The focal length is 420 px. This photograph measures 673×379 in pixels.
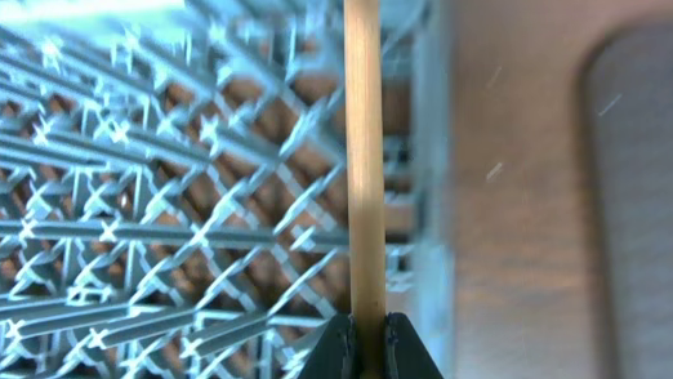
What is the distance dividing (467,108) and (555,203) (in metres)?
0.082

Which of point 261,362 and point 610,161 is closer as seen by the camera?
point 610,161

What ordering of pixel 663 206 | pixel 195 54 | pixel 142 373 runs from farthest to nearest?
1. pixel 195 54
2. pixel 142 373
3. pixel 663 206

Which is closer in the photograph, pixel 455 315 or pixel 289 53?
pixel 455 315

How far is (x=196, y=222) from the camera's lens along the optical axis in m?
0.297

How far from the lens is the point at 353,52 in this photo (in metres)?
0.088

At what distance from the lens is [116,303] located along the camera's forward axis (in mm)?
298

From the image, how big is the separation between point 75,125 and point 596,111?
14.80 inches

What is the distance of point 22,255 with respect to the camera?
322 mm

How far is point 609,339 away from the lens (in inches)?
9.01

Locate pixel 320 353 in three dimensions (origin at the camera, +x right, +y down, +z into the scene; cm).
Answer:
(-0.3, 2.9, 7.3)

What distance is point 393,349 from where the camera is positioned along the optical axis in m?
0.074

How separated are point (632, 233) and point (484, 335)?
0.345 feet

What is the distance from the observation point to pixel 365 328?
88 mm

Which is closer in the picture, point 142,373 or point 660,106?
point 660,106

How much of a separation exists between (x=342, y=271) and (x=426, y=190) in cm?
11.5

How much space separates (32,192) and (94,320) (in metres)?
0.126

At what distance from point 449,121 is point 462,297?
4.49 inches

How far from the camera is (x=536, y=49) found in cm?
26.7

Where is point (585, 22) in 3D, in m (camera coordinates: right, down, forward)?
(0.161, -0.108, 0.260)

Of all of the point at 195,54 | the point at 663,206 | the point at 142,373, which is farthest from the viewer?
the point at 195,54

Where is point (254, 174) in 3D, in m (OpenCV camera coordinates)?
(-0.056, -0.010, 0.292)

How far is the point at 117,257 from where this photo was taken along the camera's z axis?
0.315 m
